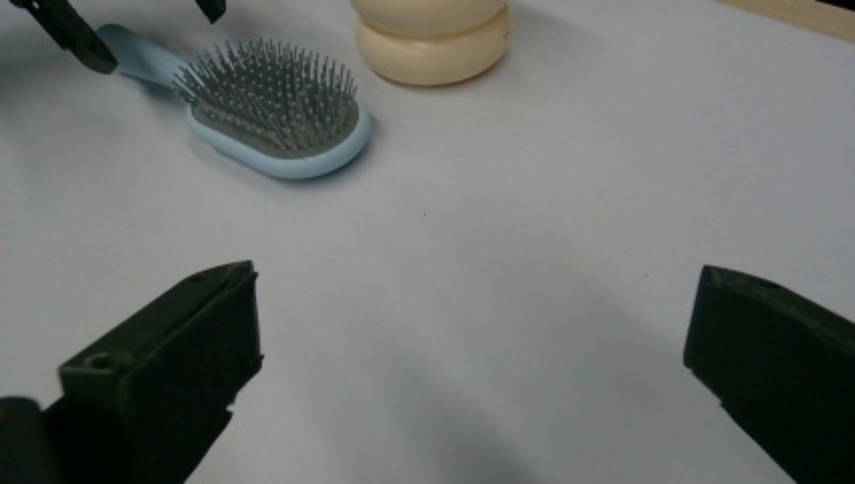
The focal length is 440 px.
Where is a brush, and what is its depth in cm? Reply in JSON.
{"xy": [277, 111], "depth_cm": 22.7}
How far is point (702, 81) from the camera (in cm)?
26.5
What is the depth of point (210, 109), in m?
0.238
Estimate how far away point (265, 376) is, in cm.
17.3
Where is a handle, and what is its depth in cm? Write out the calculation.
Pixel: (150, 63)
Opposite edges: (127, 73), (144, 38)
Size in pixels = √((144 − 127)² + (73 − 38)²) = 39 px
Real size ≈ 2.6 cm
Depth = focal length × real size / size in pixels = 440 × 2.6 / 39 = 29.3 cm
